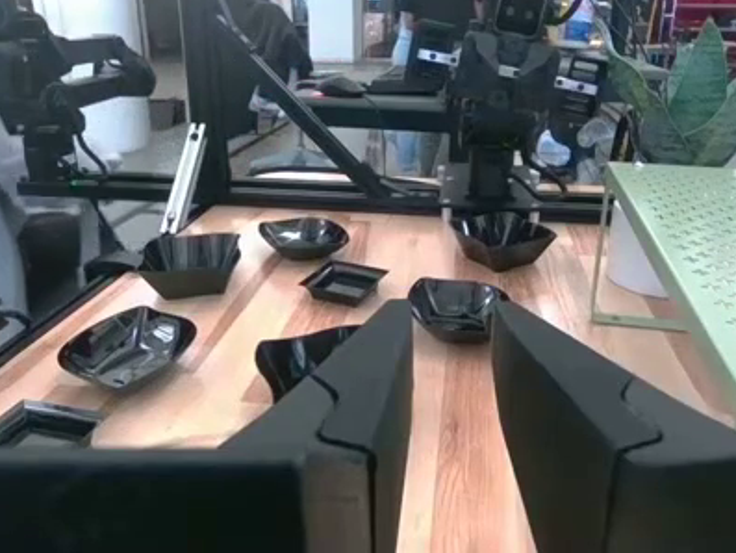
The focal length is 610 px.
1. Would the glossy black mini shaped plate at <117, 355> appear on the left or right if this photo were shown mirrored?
right
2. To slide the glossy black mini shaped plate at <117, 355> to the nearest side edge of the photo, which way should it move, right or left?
left
